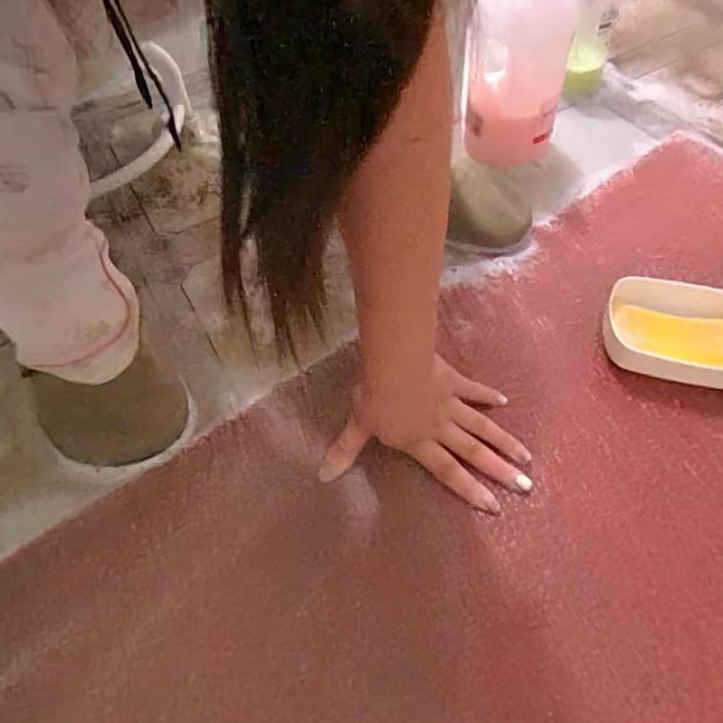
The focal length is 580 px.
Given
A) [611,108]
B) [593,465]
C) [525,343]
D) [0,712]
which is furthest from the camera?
[611,108]

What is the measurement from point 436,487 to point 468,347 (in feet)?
0.423

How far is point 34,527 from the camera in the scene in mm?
425

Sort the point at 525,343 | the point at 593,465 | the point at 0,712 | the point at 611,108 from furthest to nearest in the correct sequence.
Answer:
the point at 611,108 → the point at 525,343 → the point at 593,465 → the point at 0,712

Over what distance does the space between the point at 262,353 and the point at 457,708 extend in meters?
0.283

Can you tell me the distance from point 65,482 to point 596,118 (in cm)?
66.9

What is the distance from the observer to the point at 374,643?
1.273ft

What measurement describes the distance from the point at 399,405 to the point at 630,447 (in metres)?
0.177

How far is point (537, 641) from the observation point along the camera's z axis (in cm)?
37.6

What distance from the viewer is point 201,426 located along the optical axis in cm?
46.4

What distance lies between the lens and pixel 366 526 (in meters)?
0.416

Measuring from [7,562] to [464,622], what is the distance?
12.06 inches

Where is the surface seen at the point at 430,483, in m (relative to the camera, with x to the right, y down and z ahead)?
(0.050, 0.086, 0.424)

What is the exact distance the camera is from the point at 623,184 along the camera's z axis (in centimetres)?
59.2

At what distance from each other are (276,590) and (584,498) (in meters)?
0.223

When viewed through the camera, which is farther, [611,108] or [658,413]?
[611,108]

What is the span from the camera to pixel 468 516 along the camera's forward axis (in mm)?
414

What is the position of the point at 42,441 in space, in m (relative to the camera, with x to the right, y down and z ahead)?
(-0.244, 0.059, 0.459)

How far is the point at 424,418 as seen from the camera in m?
0.437

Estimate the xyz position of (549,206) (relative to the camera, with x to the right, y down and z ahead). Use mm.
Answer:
(195, -160, 575)

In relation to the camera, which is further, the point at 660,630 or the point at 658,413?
the point at 658,413

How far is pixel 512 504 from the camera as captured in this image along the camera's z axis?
0.416 metres

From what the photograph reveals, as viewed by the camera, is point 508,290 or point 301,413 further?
point 508,290
